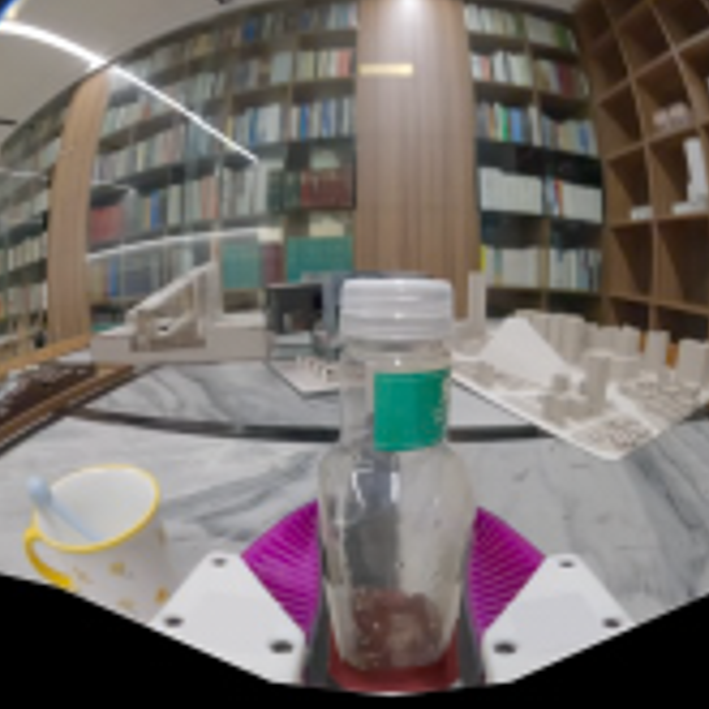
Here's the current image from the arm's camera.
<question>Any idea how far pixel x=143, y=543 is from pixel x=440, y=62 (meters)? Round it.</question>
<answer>About 2.8 metres</answer>
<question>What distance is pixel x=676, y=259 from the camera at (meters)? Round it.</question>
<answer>About 1.5 metres</answer>
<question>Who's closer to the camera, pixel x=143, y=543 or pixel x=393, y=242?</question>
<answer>Pixel x=143, y=543</answer>
